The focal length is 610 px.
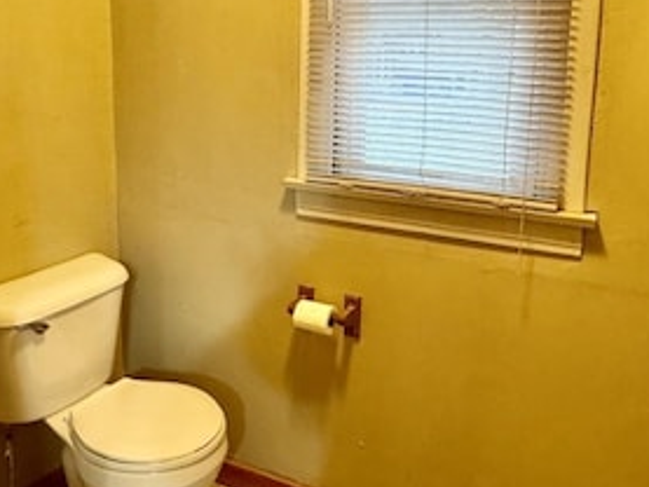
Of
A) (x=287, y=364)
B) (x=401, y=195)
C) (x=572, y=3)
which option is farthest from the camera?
(x=287, y=364)

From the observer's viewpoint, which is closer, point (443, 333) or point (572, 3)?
point (572, 3)

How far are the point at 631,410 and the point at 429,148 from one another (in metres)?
0.77

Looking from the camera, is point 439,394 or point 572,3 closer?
point 572,3

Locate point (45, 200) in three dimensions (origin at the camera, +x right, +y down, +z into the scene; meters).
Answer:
(-0.81, -0.14, 1.80)

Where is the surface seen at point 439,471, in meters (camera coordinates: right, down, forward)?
(0.31, 0.60, 1.75)

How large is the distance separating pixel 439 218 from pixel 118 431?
96 centimetres

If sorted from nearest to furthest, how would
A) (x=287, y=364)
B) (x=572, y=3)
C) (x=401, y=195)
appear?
(x=572, y=3) → (x=401, y=195) → (x=287, y=364)

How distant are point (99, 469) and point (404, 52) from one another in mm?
1241

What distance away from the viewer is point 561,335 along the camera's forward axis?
1492mm

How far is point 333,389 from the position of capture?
183 centimetres

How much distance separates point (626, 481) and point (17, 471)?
1670 mm

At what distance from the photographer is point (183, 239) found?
6.36 ft

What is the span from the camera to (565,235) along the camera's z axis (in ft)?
4.66

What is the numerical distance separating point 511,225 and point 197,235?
0.95 meters

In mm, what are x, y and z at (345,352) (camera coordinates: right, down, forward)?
(64, 288, 1776)

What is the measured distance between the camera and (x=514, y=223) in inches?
57.8

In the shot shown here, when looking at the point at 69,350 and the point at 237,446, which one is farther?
the point at 237,446

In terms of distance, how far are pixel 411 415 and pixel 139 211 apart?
105 cm

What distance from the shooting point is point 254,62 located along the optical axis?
1662 millimetres

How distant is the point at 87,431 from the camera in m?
1.63

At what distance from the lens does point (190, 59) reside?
1747mm

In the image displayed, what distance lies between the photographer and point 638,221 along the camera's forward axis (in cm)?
135
